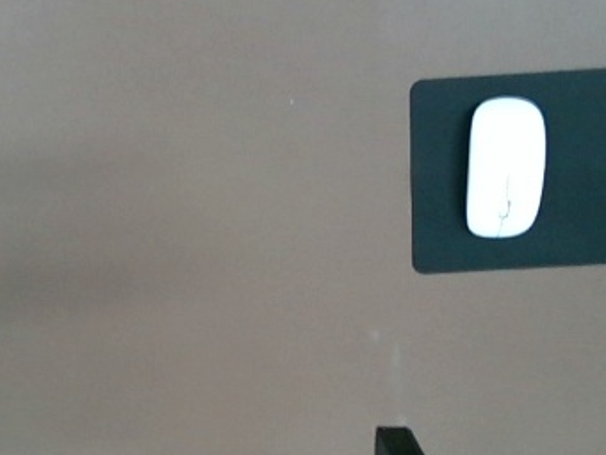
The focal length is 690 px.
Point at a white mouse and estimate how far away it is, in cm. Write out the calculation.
Location: (507, 127)
Edges: (502, 239), (510, 96)
Apparent span = √((510 − 502)² + (239 − 96)²) = 143 px
Actual span ≈ 11.5 cm
Depth = focal length × actual span / apparent span = 690 × 11.5 / 143 = 55.5 cm
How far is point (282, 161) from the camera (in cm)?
56.5
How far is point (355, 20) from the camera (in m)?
0.538
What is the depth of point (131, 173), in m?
0.573
